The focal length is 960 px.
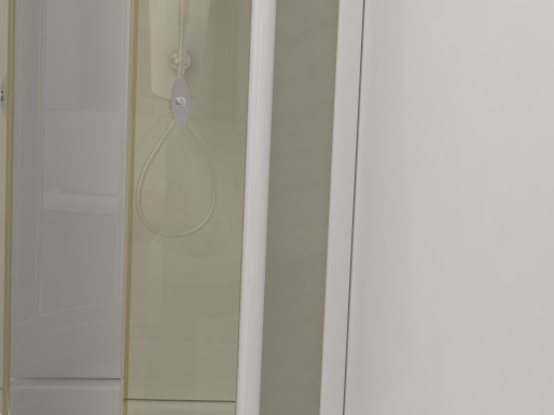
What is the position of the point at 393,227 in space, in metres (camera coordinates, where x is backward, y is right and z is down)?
(-1.89, 0.23, 0.04)

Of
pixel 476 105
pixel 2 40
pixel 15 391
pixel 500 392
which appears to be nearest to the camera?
pixel 500 392

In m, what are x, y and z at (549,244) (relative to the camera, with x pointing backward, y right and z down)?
(-1.25, 0.34, 0.05)

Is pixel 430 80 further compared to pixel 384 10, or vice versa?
pixel 384 10

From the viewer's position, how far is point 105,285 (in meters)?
2.96

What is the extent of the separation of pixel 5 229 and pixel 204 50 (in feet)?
2.30

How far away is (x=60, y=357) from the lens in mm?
2959

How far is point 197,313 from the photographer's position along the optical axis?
2.13 m

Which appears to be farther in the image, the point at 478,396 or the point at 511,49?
the point at 478,396

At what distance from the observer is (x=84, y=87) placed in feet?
9.45

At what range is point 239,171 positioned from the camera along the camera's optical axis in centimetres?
210

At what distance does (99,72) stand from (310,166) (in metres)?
1.01

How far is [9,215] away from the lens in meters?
2.33

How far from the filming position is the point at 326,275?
2.18 m

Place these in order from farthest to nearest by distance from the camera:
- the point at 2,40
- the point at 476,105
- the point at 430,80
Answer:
the point at 2,40 → the point at 430,80 → the point at 476,105

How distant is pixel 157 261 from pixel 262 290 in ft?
0.79

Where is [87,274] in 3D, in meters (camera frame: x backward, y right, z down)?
(-2.94, -0.59, 0.21)

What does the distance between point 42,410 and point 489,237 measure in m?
1.89

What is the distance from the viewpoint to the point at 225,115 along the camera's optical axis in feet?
6.84

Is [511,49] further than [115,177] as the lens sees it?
No

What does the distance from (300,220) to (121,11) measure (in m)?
1.09

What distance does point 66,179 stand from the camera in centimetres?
290

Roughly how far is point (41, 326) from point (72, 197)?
16.3 inches
